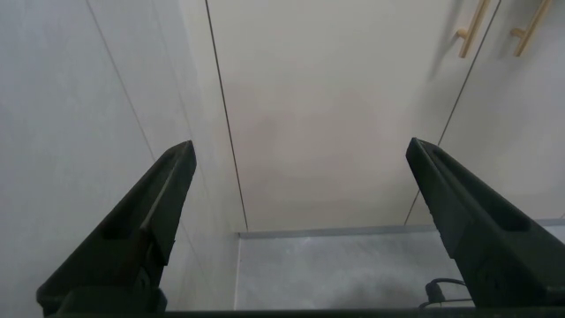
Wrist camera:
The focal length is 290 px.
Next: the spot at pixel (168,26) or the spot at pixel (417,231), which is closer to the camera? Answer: spot at pixel (168,26)
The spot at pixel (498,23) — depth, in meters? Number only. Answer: 0.410
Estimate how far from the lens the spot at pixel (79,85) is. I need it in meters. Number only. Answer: 0.179
